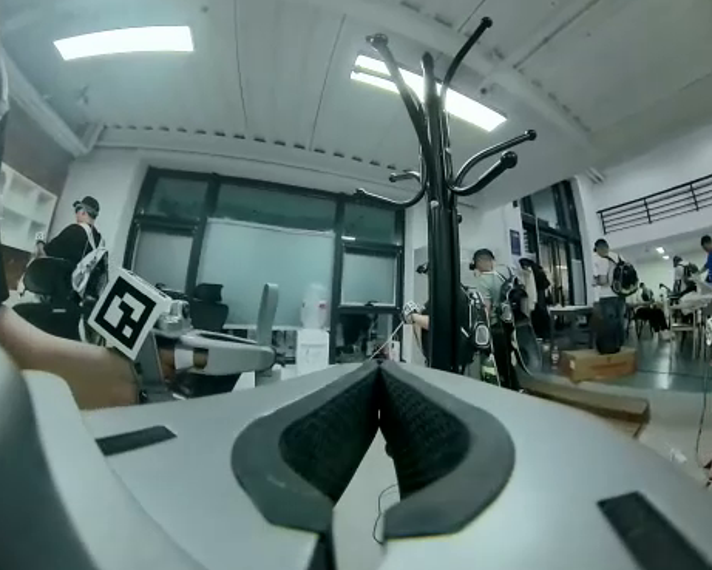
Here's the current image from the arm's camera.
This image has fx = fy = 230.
At what distance from the camera does the surface at <345, 173> appear? -> About 2.70 meters.
The surface at <539, 244> is it farther from camera than the surface at <362, 311>? (yes/no) -> Yes.
I want to know how far the surface at <391, 159> is from the camera. -> About 2.65 meters.
